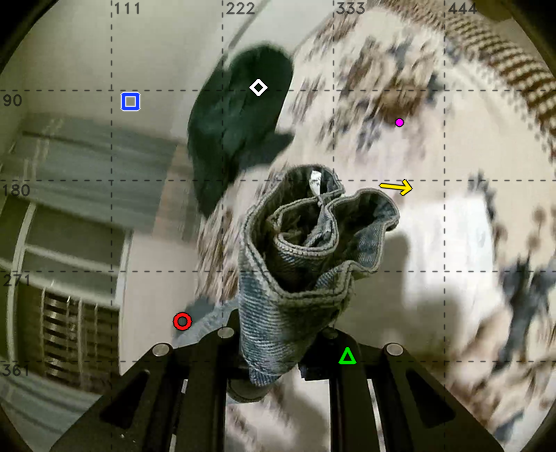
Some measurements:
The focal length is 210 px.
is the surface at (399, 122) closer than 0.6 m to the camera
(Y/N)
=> Y
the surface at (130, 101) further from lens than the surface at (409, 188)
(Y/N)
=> Y
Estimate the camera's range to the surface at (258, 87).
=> 0.891 m
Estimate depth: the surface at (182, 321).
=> 0.898 m
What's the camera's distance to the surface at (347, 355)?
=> 0.065 m
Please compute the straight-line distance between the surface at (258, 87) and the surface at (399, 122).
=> 0.825 m
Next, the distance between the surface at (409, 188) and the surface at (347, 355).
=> 0.342 m
